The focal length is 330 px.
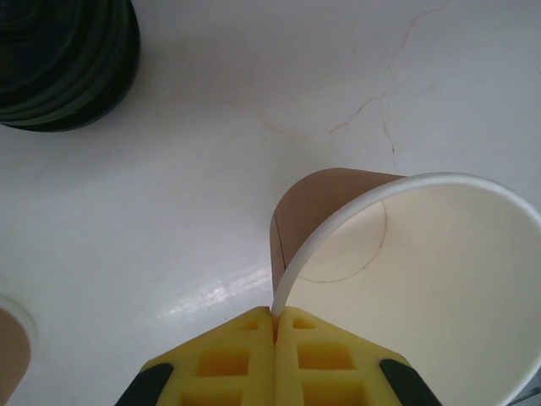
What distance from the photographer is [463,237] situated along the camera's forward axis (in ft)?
0.40

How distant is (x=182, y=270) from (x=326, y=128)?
125mm

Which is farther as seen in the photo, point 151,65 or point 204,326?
point 204,326

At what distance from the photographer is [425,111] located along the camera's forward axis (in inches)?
8.31

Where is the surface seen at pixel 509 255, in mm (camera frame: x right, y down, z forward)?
(77, 17, 106)

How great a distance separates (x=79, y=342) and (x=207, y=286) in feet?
0.28

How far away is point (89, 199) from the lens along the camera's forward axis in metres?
0.19

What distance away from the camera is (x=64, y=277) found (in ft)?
0.64

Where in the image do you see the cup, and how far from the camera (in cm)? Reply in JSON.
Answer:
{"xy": [423, 279], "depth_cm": 14.4}

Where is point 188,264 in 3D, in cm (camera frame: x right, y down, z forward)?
(-5.1, 3.8, 20.7)

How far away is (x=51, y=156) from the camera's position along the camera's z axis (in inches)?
7.17

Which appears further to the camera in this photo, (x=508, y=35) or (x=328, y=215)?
(x=508, y=35)

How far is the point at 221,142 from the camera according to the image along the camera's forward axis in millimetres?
195

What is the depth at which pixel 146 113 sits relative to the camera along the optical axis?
0.609 feet

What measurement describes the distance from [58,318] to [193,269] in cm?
8.6

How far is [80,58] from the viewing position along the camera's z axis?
12.2cm

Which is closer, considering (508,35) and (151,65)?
(151,65)

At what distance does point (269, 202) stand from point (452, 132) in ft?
0.42
